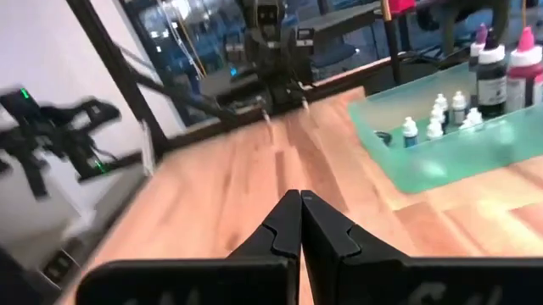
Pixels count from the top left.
Guess how far the surface at (x=147, y=274) is from the lens. -> about 1.4 in
Looking at this photo, what's the depth of the surface at (x=315, y=247)? -> about 3.1 in
Can you tell me whether the surface at (x=158, y=102) or the surface at (x=197, y=183) is closer to the camera? -> the surface at (x=197, y=183)
depth from camera for the surface at (x=413, y=252) -> about 10.1 in
Out of the surface at (x=471, y=172) and the surface at (x=117, y=158), which is closer in? -> the surface at (x=471, y=172)
